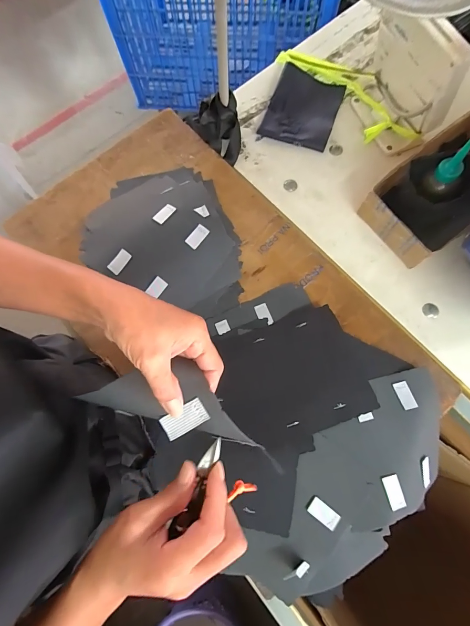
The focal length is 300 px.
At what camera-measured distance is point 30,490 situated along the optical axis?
199mm

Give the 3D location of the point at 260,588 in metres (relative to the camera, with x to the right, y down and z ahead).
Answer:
(0.034, 0.364, 0.388)

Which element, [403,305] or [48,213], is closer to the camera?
[403,305]

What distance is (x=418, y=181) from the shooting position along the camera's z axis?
447 millimetres

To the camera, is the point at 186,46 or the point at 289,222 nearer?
the point at 289,222

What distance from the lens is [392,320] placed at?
19.03 inches

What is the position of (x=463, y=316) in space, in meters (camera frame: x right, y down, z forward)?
(0.364, 0.007, 0.499)

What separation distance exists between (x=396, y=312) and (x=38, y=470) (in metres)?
0.503

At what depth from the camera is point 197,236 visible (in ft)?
1.546

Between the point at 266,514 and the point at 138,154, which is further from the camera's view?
the point at 138,154

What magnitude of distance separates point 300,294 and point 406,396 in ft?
0.681

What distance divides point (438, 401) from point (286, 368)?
0.732 ft

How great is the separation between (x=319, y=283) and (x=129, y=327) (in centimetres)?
36.1

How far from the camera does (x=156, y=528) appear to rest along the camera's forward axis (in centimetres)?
20.4

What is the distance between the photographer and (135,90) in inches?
63.63

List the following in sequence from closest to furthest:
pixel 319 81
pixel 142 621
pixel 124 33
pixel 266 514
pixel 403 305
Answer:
pixel 266 514
pixel 403 305
pixel 319 81
pixel 142 621
pixel 124 33

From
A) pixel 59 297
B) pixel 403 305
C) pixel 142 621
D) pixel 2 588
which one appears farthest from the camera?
pixel 142 621

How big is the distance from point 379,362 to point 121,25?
172.3 centimetres

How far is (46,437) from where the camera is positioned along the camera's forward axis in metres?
0.229

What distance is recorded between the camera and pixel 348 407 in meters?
0.410

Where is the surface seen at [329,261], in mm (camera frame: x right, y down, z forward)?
(156, -84, 517)

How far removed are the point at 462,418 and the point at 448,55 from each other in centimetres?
50.8

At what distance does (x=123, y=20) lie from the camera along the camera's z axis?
1.320 metres
